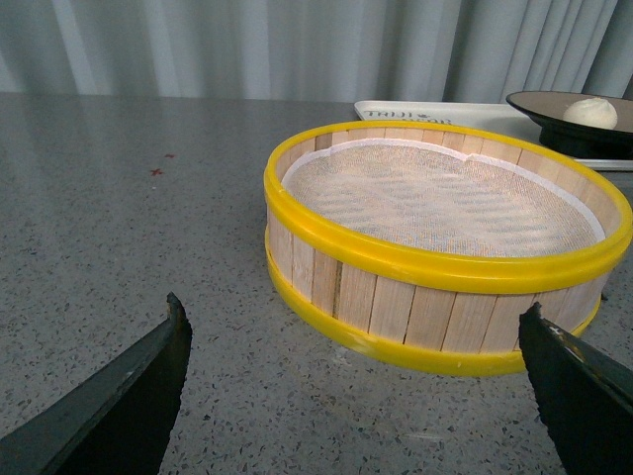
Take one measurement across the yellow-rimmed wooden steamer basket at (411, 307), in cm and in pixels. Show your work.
True size ≈ 17.7 cm
Edge pixels: (268, 219), (607, 276)
Size in the image = √((607 − 268)² + (276 − 219)²) = 344 px
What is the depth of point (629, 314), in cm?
24.4
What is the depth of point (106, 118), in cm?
56.7
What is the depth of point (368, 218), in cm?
27.3
